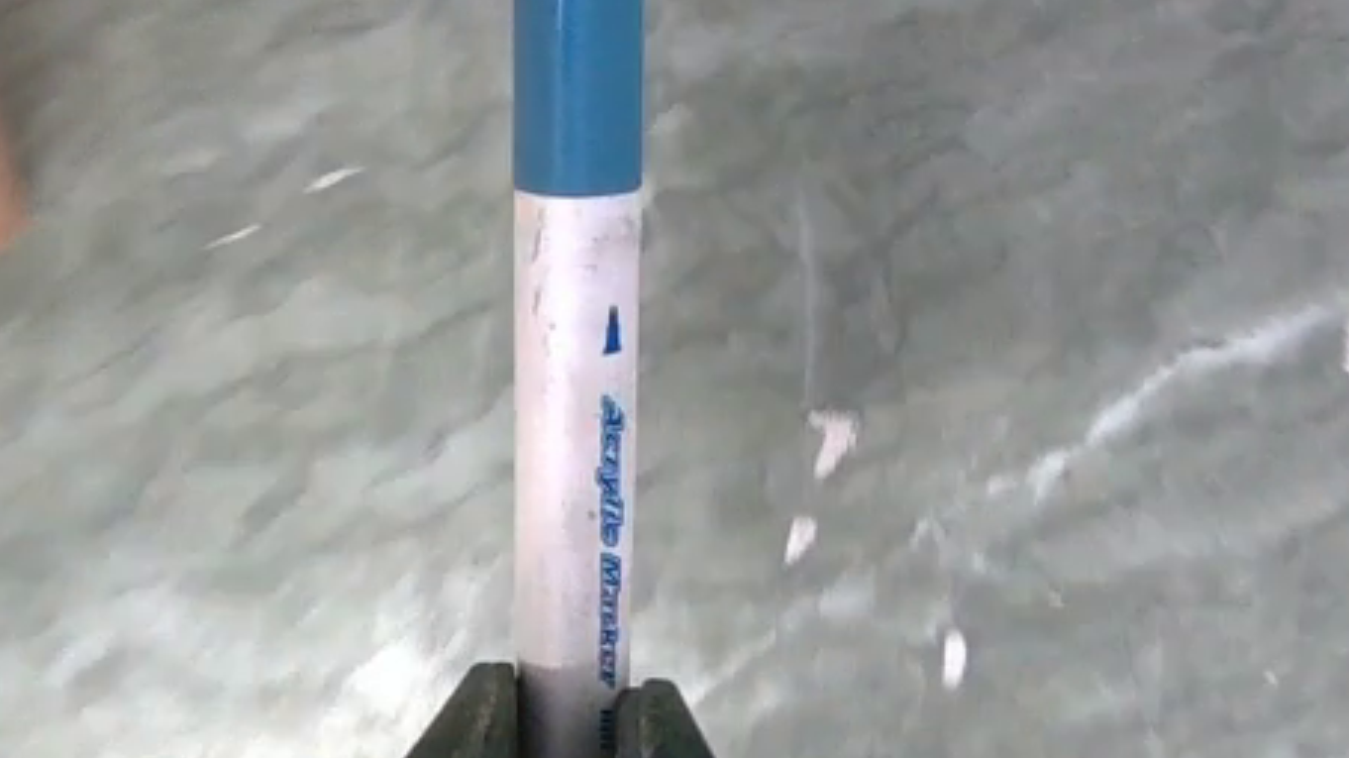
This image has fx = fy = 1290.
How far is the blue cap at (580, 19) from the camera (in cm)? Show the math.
Real size ≈ 1.2 cm
Edges: (515, 19), (643, 19)
Apparent size = 643 − 515 = 128 px
Depth = focal length × real size / apparent size = 1290 × 1.2 / 128 = 12.1 cm
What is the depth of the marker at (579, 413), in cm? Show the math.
Real size ≈ 1.2 cm
Edges: (518, 413), (634, 413)
Apparent size = 634 − 518 = 116 px
Depth = focal length × real size / apparent size = 1290 × 1.2 / 116 = 13.3 cm
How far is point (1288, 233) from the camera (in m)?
0.178
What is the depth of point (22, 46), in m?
0.171
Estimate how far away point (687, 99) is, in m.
0.172
